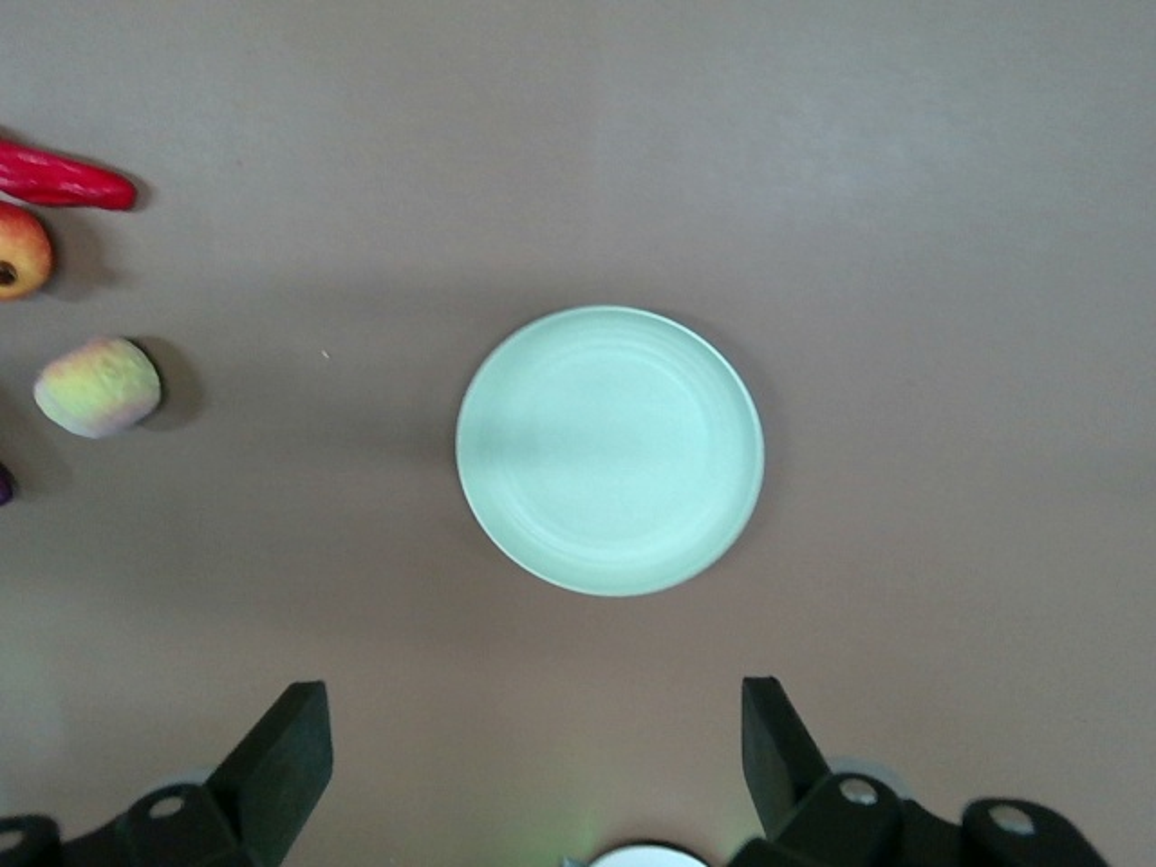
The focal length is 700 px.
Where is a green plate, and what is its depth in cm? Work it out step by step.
Position in the image: (611, 434)
Edge pixels: (457, 451), (763, 451)
Size in pixels = 763 − 457 = 306 px
True size ≈ 22.7 cm
Distance = focal length × true size ÷ size in pixels = 700 × 22.7 ÷ 306 = 51.9 cm
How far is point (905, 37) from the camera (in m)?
0.435
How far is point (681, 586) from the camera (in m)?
0.570
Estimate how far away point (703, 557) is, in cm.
53.6
